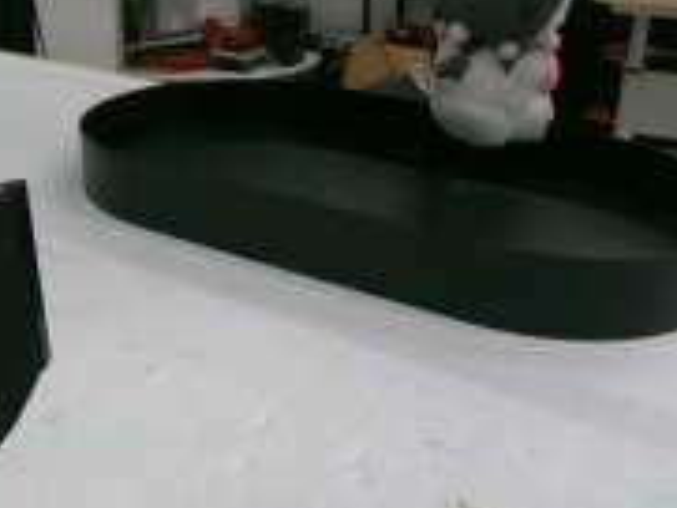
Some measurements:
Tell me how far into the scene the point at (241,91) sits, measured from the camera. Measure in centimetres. About 45.0 centimetres
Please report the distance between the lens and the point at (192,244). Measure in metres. About 0.323 metres
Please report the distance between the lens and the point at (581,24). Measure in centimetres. About 263.5 centimetres
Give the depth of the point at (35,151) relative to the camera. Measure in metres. About 0.423 metres
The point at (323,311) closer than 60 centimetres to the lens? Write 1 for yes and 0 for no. 1
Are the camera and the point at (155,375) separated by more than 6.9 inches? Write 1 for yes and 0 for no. 1
